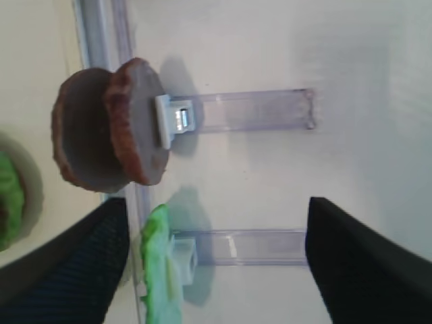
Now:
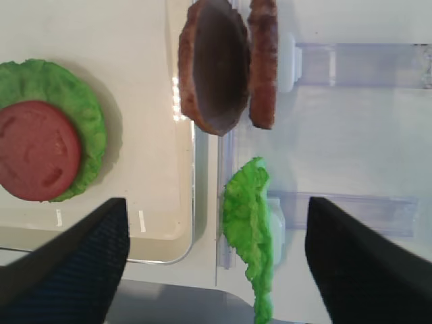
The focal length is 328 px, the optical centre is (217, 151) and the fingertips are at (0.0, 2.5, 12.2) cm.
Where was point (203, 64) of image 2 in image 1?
[76, 136]
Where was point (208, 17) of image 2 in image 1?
[79, 92]
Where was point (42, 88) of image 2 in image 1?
out of view
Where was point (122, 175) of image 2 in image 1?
[47, 226]
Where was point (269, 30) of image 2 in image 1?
[119, 108]
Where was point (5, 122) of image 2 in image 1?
out of view
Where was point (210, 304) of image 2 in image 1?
out of view
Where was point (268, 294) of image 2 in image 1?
out of view
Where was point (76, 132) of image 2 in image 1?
out of view
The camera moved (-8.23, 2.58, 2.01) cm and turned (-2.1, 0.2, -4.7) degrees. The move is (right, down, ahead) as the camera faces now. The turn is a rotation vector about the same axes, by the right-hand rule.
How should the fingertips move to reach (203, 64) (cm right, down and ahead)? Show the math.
In image 1: (76, 136)
Lens distortion: small
With the camera's turn undone = (76, 136) rotated by (2.1, -0.2, 4.7) degrees = (76, 112)
Disparity in x = 76 - 203 = -127 px
Pixels from centre = 76 - 217 = -141 px
Depth = (focal length · move right - pixels from centre · move ahead) / disparity = (328 · (-8.23) - (-141) · 2.01) / (-127) = (-2699.44 - (-283.41)) / (-127) = -2416.03 / (-127) = 19.0 cm
Right of the camera = (x - centre x) · depth / focal length = (203 - 217) · 19.0 / 328 = -0.8 cm
Down from the camera = (y - centre y) · depth / focal length = (64 - 151) · 19.0 / 328 = -5.0 cm
From the fingertips = (right, down, depth) - fingertips = (-0.8, -5.0, 19.0) - (0.0, 2.5, 12.2) = (-0.8, -7.5, 6.8) cm
Is that point where the fingertips would close? no
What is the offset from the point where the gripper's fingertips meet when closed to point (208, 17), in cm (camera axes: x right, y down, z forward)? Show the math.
In image 1: (79, 92)
Lens distortion: small
With the camera's turn undone = (79, 92) rotated by (2.1, -0.2, 4.7) degrees = (82, 68)
Disparity in x = 82 - 208 = -126 px
Pixels from centre = 82 - 217 = -135 px
Depth = (focal length · move right - pixels from centre · move ahead) / disparity = (328 · (-8.23) - (-135) · 2.01) / (-126) = (-2699.44 - (-271.35)) / (-126) = -2428.09 / (-126) = 19.3 cm
Right of the camera = (x - centre x) · depth / focal length = (208 - 217) · 19.3 / 328 = -0.5 cm
Down from the camera = (y - centre y) · depth / focal length = (17 - 151) · 19.3 / 328 = -7.9 cm
From the fingertips = (right, down, depth) - fingertips = (-0.5, -7.9, 19.3) - (0.0, 2.5, 12.2) = (-0.5, -10.4, 7.1) cm
Is that point where the fingertips would close? no
